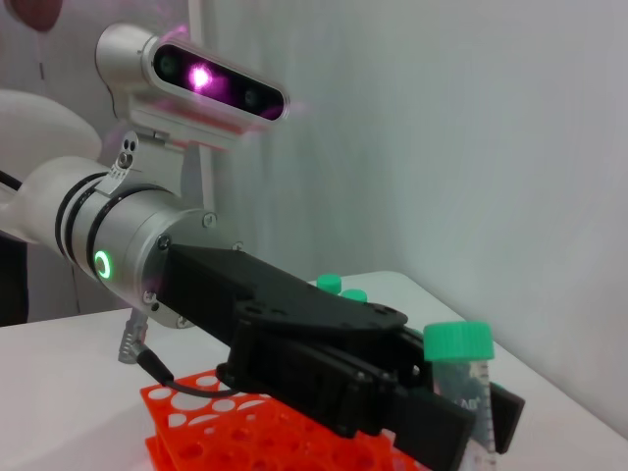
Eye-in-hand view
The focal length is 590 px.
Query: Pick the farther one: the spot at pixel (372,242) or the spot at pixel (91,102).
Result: The spot at pixel (91,102)
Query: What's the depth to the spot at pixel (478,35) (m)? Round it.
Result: Roughly 0.58 m
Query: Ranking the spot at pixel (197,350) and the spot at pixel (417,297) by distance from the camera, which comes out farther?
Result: The spot at pixel (417,297)
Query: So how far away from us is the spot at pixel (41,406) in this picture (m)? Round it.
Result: Roughly 0.49 m
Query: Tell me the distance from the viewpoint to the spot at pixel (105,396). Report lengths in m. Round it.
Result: Roughly 0.51 m
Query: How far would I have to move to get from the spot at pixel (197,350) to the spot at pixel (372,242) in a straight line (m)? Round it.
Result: Roughly 0.32 m
